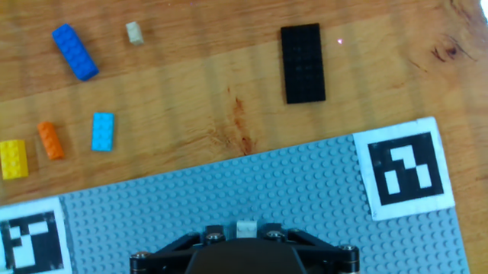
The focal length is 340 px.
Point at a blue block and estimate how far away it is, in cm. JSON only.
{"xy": [70, 45], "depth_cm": 29.1}
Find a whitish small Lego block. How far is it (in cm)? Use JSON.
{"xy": [134, 33], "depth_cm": 28.7}
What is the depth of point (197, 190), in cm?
28.9
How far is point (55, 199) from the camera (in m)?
0.295
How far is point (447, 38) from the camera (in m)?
0.281
